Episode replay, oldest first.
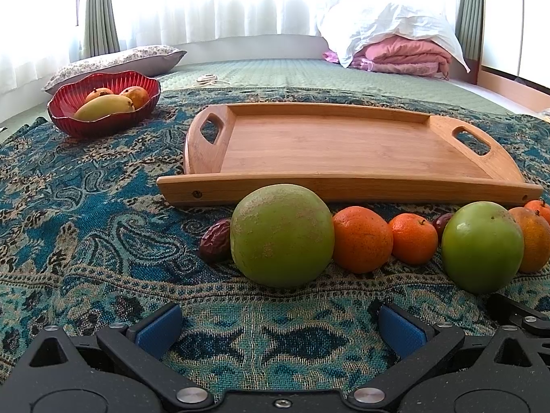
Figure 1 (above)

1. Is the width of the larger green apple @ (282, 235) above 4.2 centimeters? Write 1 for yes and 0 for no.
1
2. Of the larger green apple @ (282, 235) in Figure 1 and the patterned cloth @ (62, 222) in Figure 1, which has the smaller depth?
the larger green apple
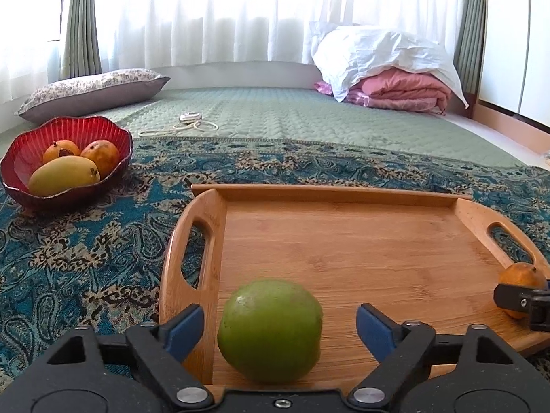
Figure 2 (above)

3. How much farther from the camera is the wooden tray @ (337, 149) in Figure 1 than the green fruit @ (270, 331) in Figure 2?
18 centimeters
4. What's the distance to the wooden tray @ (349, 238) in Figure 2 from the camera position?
approx. 29 centimeters
